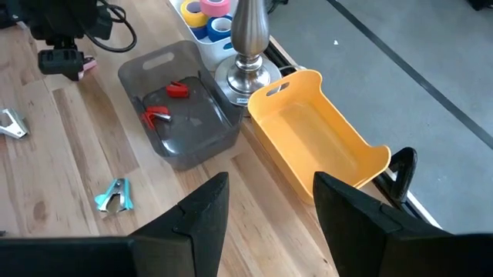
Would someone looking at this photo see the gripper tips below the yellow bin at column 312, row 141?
Yep.
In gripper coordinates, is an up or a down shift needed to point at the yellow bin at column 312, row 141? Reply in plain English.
Move down.
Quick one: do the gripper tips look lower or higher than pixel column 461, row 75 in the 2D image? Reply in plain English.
In the 2D image, the gripper tips appear lower than pixel column 461, row 75.
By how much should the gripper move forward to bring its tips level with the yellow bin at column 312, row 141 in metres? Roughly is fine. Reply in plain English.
Approx. 0.32 m.
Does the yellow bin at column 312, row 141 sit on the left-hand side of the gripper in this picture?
Nope.
